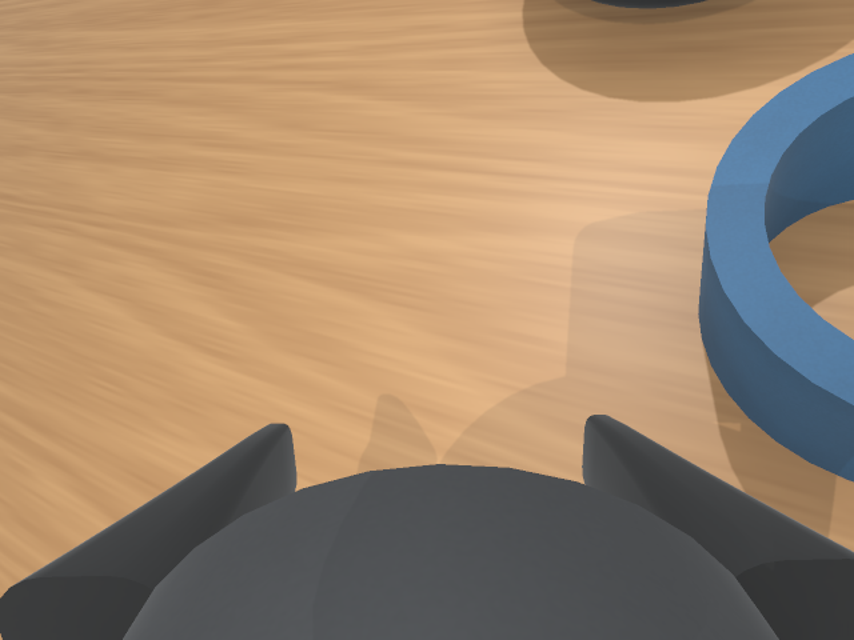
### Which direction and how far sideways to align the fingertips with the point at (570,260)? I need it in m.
The left/right gap between the gripper fingers and the point at (570,260) measures 0.047 metres to the right.

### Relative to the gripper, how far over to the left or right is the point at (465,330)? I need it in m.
The left-right offset of the point at (465,330) with respect to the end effector is 0.011 metres to the right.

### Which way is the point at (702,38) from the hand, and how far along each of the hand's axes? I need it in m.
Seen from the gripper's frame, the fingertips reach the point at (702,38) by moving 0.103 metres to the right, 0.105 metres up and 0.127 metres forward.

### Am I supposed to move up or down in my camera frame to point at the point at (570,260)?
To be aimed dead at the point at (570,260), I should move in my camera view up.

